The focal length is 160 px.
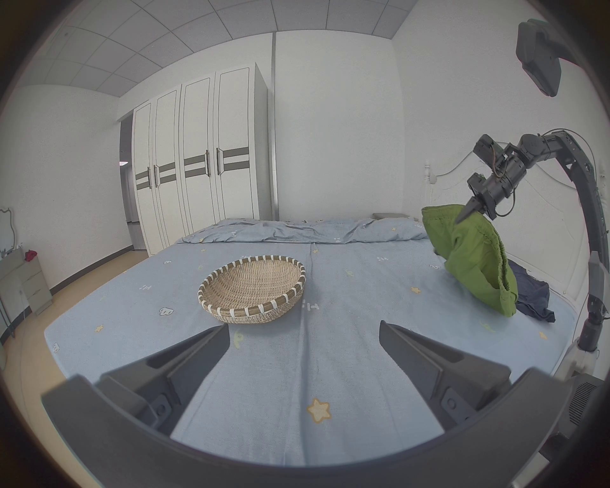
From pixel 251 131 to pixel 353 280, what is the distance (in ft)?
4.582

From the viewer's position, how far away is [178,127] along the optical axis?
113.2cm

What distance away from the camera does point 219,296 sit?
415 millimetres

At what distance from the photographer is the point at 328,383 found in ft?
0.708

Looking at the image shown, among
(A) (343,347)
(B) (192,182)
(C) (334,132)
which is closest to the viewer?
(A) (343,347)

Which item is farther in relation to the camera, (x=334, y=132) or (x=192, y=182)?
(x=334, y=132)

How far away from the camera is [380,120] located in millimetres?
1536

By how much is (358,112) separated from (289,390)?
226.8cm

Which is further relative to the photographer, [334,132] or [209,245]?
[334,132]

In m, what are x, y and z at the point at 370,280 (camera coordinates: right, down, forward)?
(0.219, 0.117, 0.518)

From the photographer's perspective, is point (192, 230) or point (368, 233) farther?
point (192, 230)

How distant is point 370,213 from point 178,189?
6.935ft

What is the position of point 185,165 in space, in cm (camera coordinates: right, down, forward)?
(-113.8, -75.7, 126.3)

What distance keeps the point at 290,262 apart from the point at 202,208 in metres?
1.351

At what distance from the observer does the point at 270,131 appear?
159.8cm

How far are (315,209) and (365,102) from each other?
1.432 metres

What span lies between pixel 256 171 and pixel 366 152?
1.258 meters

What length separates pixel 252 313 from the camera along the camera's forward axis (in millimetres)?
284

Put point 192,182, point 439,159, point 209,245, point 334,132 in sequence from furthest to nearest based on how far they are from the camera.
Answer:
point 334,132 > point 192,182 > point 439,159 > point 209,245

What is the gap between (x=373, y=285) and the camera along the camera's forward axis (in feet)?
1.596

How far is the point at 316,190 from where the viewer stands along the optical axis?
183.8cm

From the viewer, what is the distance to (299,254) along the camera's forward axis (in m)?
0.732

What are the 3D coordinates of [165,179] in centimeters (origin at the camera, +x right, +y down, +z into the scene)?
(-141.4, -66.1, 130.0)
